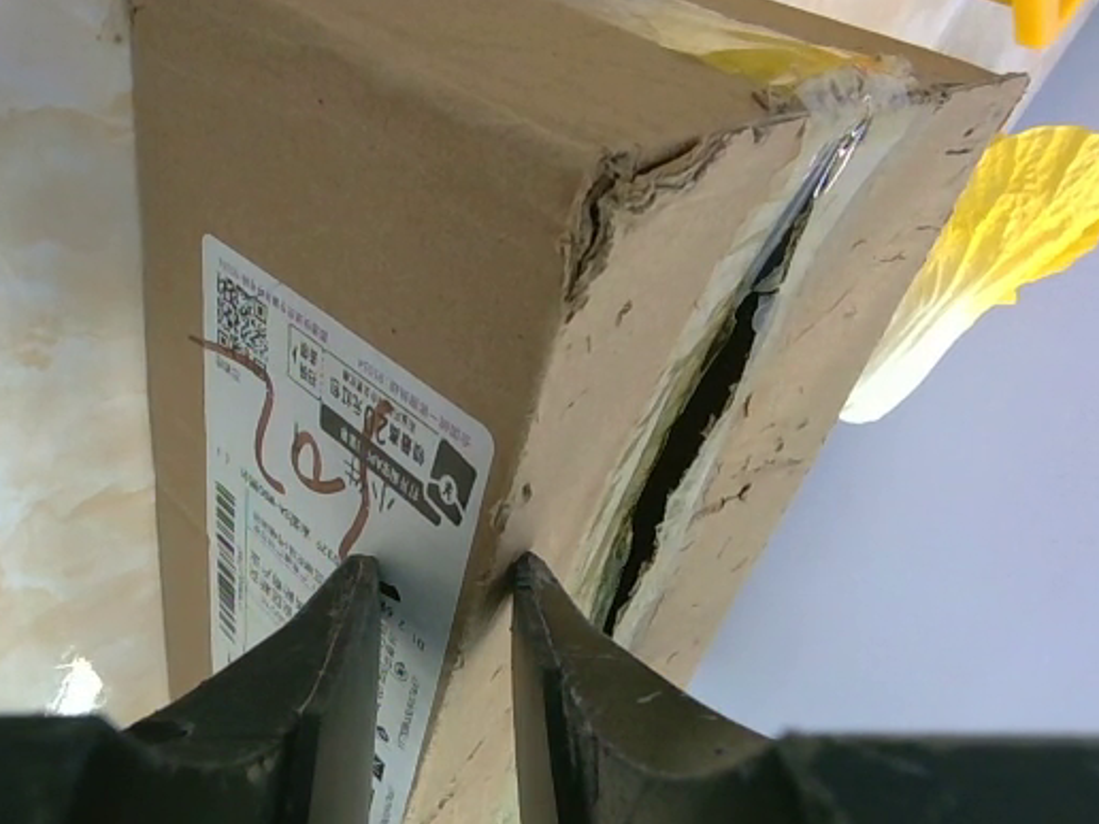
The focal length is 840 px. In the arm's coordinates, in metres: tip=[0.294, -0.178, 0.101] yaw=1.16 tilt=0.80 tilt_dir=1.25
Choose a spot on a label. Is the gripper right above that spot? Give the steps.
Label: pixel (339, 456)
Going straight down, the gripper lands at: (444, 574)
Offset right in the picture ≈ -0.004 m
Offset up in the picture ≈ 0.020 m
Picture right, in the arm's axes = (cos(yaw), sin(yaw)) = (cos(1.16), sin(1.16)) = (0.399, 0.917)
Picture up, in the arm's axes = (-sin(yaw), cos(yaw)) = (-0.917, 0.399)
Move = offset right * picture right + offset up * picture up = -0.004 * (0.399, 0.917) + 0.020 * (-0.917, 0.399) = (-0.020, 0.004) m
Goal = tip + move = (0.294, -0.178) + (-0.020, 0.004) = (0.274, -0.174) m
Length of the move = sqrt((-0.020)^2 + 0.004^2) = 0.02040 m
Lined up (within 0.02 m)? 0.02040 >= 0.02, so no
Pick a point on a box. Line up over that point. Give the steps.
Box: pixel (535, 252)
Going straight down, the gripper lands at: (444, 574)
Offset right in the picture ≈ 0.006 m
Offset up in the picture ≈ 0.068 m
Picture right, in the arm's axes = (cos(yaw), sin(yaw)) = (cos(1.16), sin(1.16)) = (0.399, 0.917)
Picture up, in the arm's axes = (-sin(yaw), cos(yaw)) = (-0.917, 0.399)
Move = offset right * picture right + offset up * picture up = 0.006 * (0.399, 0.917) + 0.068 * (-0.917, 0.399) = (-0.060, 0.033) m
Goal = tip + move = (0.294, -0.178) + (-0.060, 0.033) = (0.234, -0.145) m
Length of the move = sqrt((-0.060)^2 + 0.033^2) = 0.068 m
Already lined up (within 0.02 m)? 0.068 >= 0.02, so no
